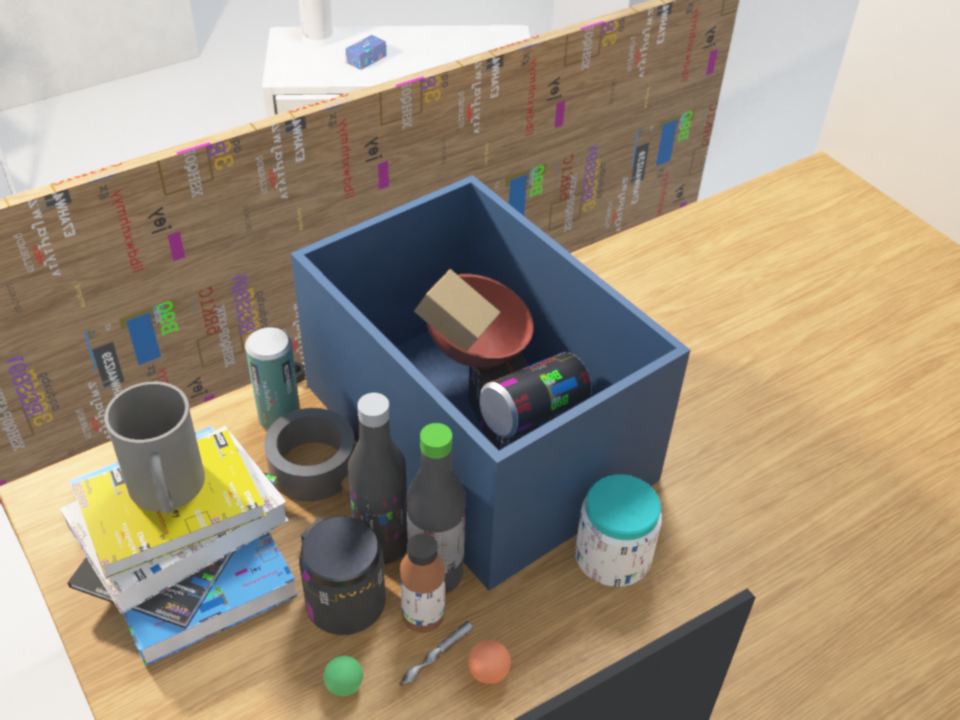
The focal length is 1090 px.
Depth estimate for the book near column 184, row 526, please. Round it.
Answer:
Looks like 1.12 meters.
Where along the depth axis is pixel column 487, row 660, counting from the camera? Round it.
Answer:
About 1.08 meters from the camera.
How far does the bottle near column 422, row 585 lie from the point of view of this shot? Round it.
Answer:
1.09 meters, roughly.
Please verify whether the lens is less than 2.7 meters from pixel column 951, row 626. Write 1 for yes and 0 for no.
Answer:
1
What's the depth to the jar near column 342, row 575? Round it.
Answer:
1.07 meters or so.
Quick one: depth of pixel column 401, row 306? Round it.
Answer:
I'd estimate 1.40 meters.
